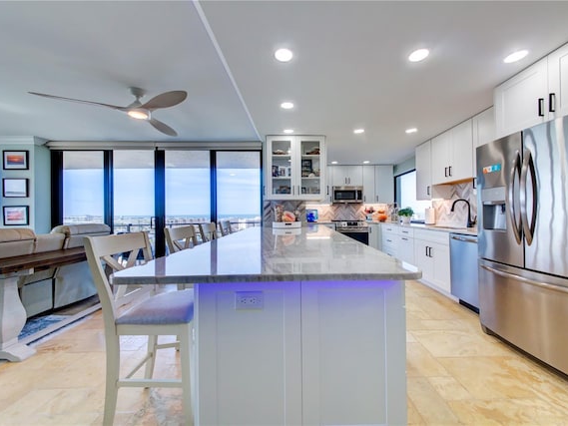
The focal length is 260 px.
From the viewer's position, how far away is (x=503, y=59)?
1975mm

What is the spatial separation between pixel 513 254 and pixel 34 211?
6.81m

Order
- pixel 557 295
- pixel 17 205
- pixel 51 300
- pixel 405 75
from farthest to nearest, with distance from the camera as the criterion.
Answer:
pixel 17 205 > pixel 51 300 > pixel 405 75 > pixel 557 295

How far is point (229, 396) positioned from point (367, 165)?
226 inches

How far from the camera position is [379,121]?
3.37 metres

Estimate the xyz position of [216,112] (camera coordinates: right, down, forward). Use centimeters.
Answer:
(-89, -134, 351)

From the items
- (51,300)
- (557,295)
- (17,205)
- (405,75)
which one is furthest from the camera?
(17,205)

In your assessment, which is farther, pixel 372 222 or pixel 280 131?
pixel 372 222

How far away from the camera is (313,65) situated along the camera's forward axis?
2.13 m

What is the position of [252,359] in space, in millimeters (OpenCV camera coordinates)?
(-121, 564, 1010)

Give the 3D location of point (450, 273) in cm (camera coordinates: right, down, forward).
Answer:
(199, 73, 304)

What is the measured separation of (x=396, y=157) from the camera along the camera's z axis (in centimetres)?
538

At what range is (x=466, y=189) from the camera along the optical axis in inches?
143

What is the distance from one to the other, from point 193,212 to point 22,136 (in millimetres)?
3082

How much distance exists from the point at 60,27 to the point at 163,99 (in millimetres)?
776

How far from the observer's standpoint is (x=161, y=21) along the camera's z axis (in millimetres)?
1842

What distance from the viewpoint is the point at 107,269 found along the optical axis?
346cm

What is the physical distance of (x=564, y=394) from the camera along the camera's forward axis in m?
1.49

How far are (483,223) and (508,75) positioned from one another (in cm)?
130

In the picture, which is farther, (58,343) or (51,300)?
(51,300)

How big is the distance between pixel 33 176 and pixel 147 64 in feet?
13.4

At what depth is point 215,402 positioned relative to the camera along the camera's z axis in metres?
1.01

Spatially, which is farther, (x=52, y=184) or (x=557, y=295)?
(x=52, y=184)
